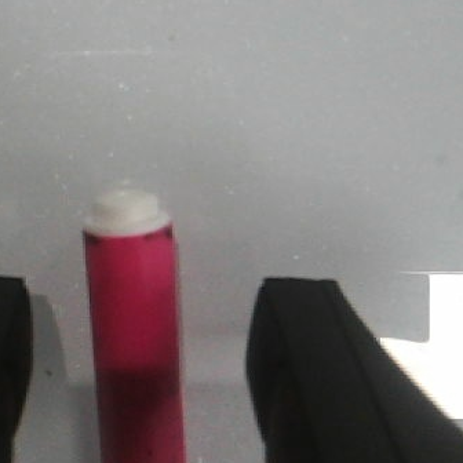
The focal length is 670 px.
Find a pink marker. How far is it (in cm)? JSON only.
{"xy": [128, 236], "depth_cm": 11.4}
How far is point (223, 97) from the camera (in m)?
0.126
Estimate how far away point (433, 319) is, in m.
0.130
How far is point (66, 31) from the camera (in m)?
0.126
